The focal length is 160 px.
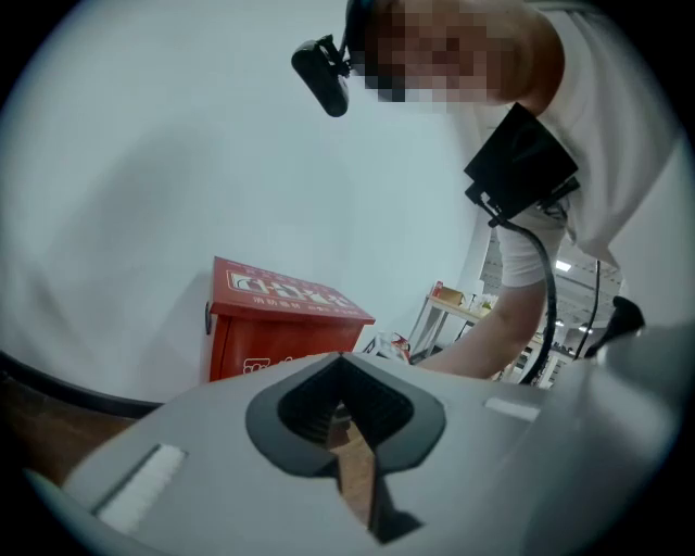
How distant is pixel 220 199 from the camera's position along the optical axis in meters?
0.263

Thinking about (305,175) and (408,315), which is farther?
(408,315)

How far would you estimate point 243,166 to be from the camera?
27.1cm

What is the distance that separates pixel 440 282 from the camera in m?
1.187

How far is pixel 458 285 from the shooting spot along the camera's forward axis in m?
1.666

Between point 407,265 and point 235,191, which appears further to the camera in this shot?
point 407,265

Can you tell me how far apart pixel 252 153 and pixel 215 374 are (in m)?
0.410

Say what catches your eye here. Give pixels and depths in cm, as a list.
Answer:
- box (272, 325): 20.6 cm

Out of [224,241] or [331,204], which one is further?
[331,204]

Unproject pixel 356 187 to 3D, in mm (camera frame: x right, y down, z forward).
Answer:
(26, -287, 483)

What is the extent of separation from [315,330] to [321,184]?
0.369 meters

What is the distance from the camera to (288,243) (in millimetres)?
394

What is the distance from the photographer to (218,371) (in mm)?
168

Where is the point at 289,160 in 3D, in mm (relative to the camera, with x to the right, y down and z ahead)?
(-140, -278, 328)

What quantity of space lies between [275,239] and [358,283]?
35.2 centimetres

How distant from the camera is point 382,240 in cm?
63.8

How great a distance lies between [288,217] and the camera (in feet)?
1.229

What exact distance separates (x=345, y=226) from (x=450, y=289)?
3.511ft
